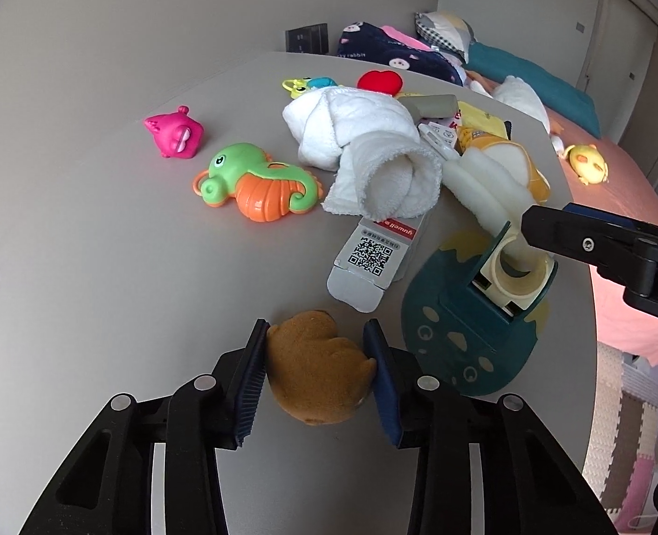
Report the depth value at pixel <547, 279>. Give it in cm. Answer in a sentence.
The camera is separated from pixel <547, 279> by 9.4 cm.
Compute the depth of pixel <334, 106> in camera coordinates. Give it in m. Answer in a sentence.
Pixel <334, 106> appears at a camera distance of 0.145 m.
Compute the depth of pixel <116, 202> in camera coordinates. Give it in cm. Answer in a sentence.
The camera sees pixel <116, 202> at a depth of 17.6 cm.
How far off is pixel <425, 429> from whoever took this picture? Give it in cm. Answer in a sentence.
From the viewpoint of this photo, pixel <425, 429> is 6.5 cm away.
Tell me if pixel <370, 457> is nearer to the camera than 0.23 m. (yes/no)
yes
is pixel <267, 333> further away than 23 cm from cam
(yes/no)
no
